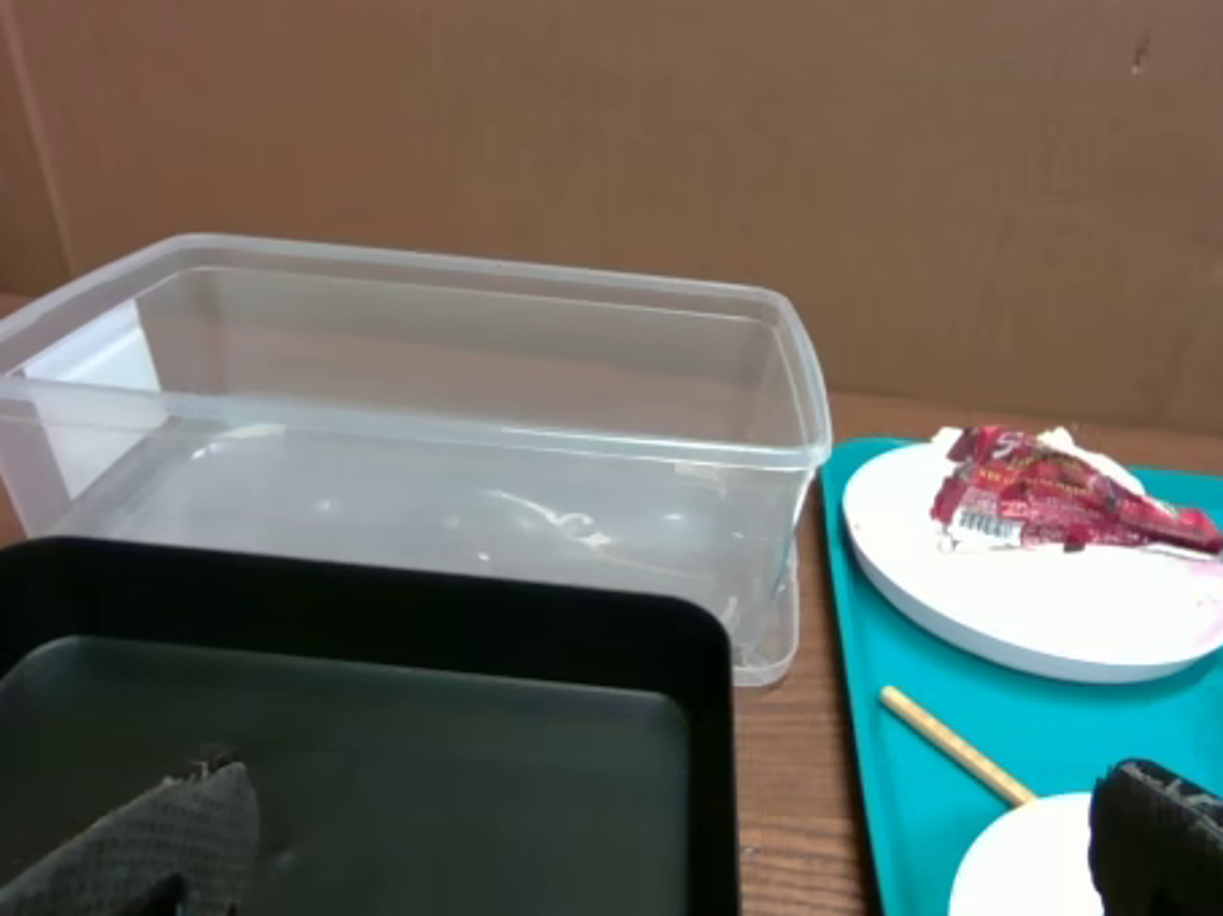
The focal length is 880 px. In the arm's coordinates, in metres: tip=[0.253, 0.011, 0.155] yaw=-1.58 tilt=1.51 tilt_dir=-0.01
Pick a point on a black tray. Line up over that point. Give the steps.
Black tray: pixel (473, 725)
Going straight down, the gripper lands: below the picture
Offset right in the picture ~ -0.056 m
Offset up in the picture ~ 0.166 m
Picture right, in the arm's axes = (cos(yaw), sin(yaw)) = (cos(-1.58), sin(-1.58)) = (-0.009, -1.000)
Picture up, in the arm's axes = (-sin(yaw), cos(yaw)) = (1.000, -0.009)
Move = offset right * picture right + offset up * picture up = -0.056 * (-0.009, -1.000) + 0.166 * (1.000, -0.009) = (0.167, 0.055) m
Goal = tip + move = (0.253, 0.011) + (0.167, 0.055) = (0.420, 0.066) m
Length of the move = sqrt(0.167**2 + 0.055**2) = 0.176 m
Lined up to begin with (within 0.02 m)? 0.176 >= 0.02, so no
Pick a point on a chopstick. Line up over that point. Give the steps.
Chopstick: pixel (894, 698)
Going straight down, the gripper lands: below the picture
Offset right in the picture ~ 0.103 m
Offset up in the picture ~ 0.191 m
Picture right, in the arm's axes = (cos(yaw), sin(yaw)) = (cos(-1.58), sin(-1.58)) = (-0.009, -1.000)
Picture up, in the arm's axes = (-sin(yaw), cos(yaw)) = (1.000, -0.009)
Move = offset right * picture right + offset up * picture up = 0.103 * (-0.009, -1.000) + 0.191 * (1.000, -0.009) = (0.190, -0.105) m
Goal = tip + move = (0.253, 0.011) + (0.190, -0.105) = (0.443, -0.094) m
Length of the move = sqrt(0.190**2 + (-0.105)**2) = 0.217 m
Lined up to begin with (within 0.02 m)? 0.217 >= 0.02, so no
